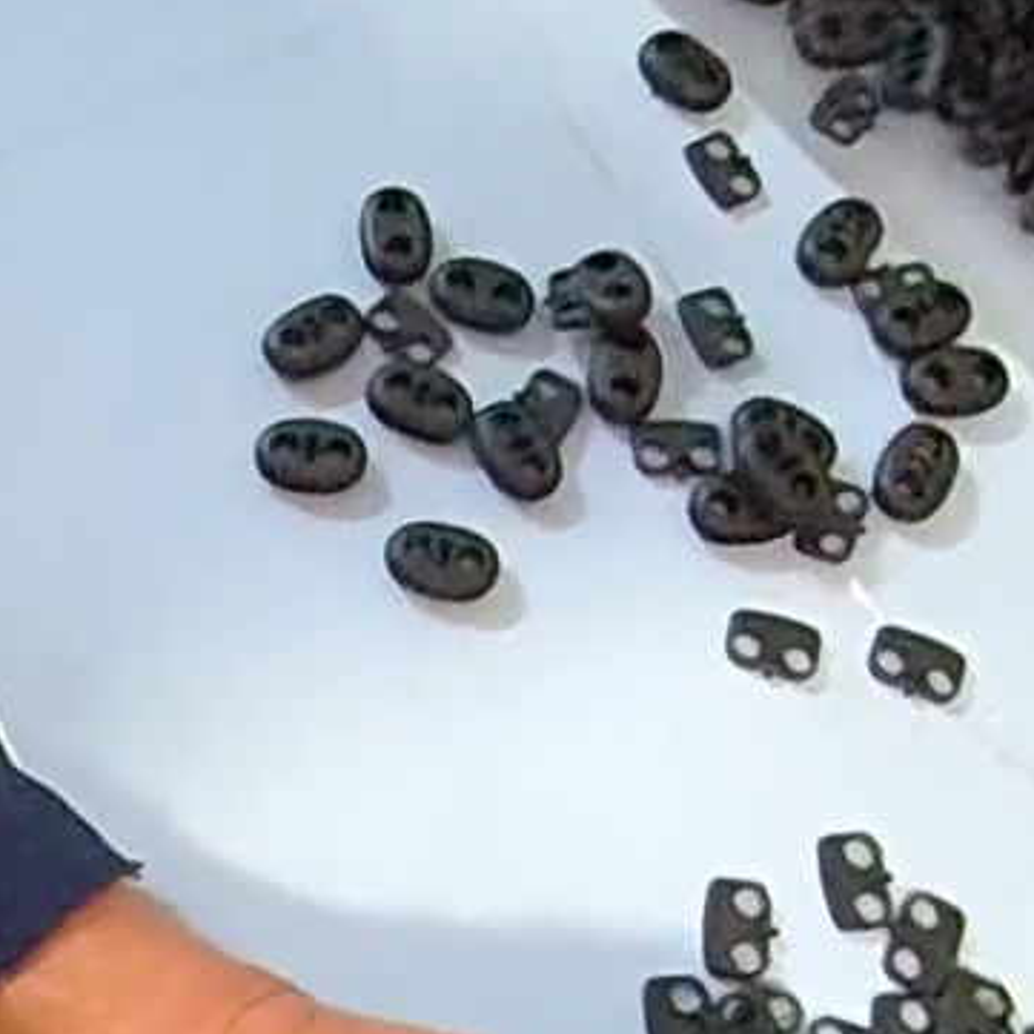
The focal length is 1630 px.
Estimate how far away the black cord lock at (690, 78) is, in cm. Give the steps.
Edge pixels: (641, 45), (727, 103)
Real span ≈ 2.3 cm
Apparent span = sqrt((727 - 641)^2 + (103 - 45)^2) = 104 px
Distance = focal length * real span / apparent span = 1630 * 2.3 / 104 = 36.0 cm
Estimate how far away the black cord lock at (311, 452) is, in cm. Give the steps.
Edge pixels: (253, 457), (368, 457)
Real span ≈ 2.3 cm
Apparent span = 368 - 253 = 115 px
Distance = focal length * real span / apparent span = 1630 * 2.3 / 115 = 32.6 cm
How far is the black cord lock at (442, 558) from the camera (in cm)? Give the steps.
Edge pixels: (384, 562), (501, 562)
Real span ≈ 2.3 cm
Apparent span = 501 - 384 = 117 px
Distance = focal length * real span / apparent span = 1630 * 2.3 / 117 = 32.0 cm
